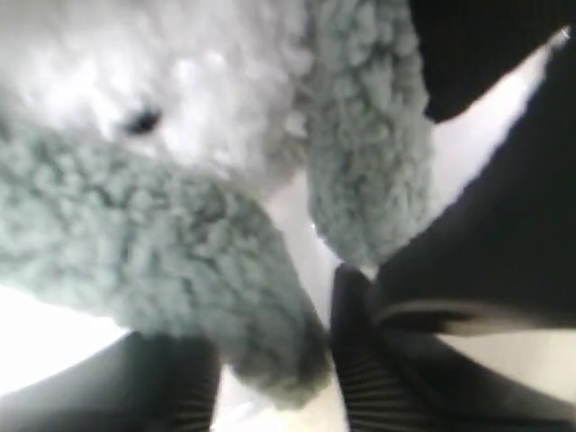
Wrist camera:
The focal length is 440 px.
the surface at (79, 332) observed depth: 155 mm
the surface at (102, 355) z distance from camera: 69 mm
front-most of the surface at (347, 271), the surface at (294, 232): the surface at (347, 271)
